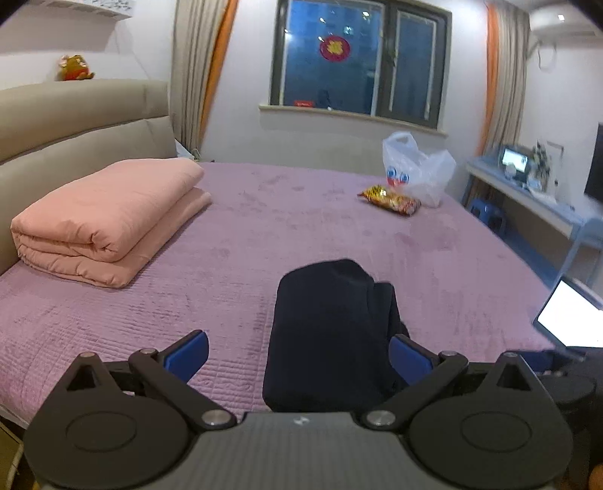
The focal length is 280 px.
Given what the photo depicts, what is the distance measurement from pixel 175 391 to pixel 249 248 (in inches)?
28.00

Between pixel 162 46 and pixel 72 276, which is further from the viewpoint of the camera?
pixel 162 46

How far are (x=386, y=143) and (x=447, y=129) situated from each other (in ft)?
3.94

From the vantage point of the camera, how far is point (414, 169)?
4.366 ft

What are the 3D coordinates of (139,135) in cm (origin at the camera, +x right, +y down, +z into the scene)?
(-90.5, -74.1, 128.4)

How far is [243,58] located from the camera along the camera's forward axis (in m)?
1.77

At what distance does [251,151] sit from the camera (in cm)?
213.3

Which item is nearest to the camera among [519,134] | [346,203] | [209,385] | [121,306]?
[209,385]

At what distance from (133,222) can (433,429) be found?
71.8cm

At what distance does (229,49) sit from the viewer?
171.6cm

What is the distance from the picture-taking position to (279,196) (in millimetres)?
1150

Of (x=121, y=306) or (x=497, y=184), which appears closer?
(x=121, y=306)

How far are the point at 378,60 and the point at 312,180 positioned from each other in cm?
147.3

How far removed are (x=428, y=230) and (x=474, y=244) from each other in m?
0.20

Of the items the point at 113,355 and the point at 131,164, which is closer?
the point at 113,355

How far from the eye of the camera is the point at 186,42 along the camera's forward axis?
5.018ft

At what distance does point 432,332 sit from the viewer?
0.54 m

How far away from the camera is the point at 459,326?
1.814 feet

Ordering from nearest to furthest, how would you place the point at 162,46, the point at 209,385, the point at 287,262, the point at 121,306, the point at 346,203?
1. the point at 209,385
2. the point at 121,306
3. the point at 287,262
4. the point at 346,203
5. the point at 162,46

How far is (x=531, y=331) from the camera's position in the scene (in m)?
0.54

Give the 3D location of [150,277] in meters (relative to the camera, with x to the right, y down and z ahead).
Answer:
(-0.360, 0.023, 0.619)

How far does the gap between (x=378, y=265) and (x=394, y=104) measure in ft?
6.49

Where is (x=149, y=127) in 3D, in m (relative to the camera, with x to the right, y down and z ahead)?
(-0.906, -0.840, 1.375)
